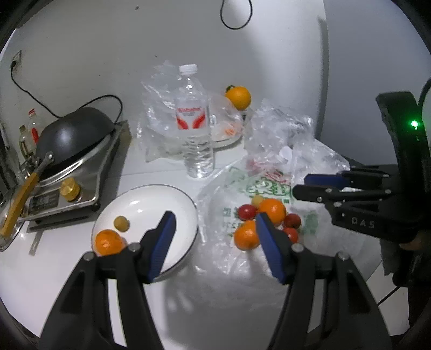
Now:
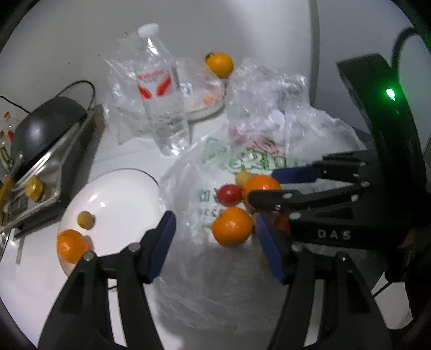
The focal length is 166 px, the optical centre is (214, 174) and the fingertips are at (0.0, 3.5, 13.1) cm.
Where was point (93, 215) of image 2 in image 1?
[128, 221]
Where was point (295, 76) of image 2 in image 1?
[303, 118]
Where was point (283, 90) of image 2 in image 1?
[293, 130]
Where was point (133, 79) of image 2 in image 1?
[170, 108]
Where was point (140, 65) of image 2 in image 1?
[181, 99]
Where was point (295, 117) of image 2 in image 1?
[300, 152]
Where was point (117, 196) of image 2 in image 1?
[153, 207]
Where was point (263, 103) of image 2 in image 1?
[276, 140]
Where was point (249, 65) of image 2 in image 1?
[267, 107]
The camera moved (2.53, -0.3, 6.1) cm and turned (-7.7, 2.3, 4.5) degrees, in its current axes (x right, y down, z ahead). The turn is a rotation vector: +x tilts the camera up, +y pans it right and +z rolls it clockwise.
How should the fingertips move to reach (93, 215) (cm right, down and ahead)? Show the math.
Same point in image 1: (128, 221)
Lens distortion: too large to triangulate
Depth ≈ 19.0 cm
Right of the camera ≈ -17.8 cm
Down from the camera ≈ 6.1 cm
Offset = (right, down, depth) - fingertips = (-17.8, 6.1, 19.0) - (0.0, 3.5, 13.1) = (-17.8, 2.6, 5.9) cm
Would closing now pinch that exact spot? no
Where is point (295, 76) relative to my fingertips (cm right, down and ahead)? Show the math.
Same point in image 1: (303, 118)
Lens distortion: too large to triangulate
Depth ≈ 21.6 cm
Right of the camera ≈ 13.6 cm
Down from the camera ≈ -16.3 cm
Offset = (right, down, depth) - fingertips = (13.6, -16.3, 21.6) - (0.0, 3.5, 13.1) = (13.6, -19.8, 8.5) cm
Would closing now pinch that exact spot? no
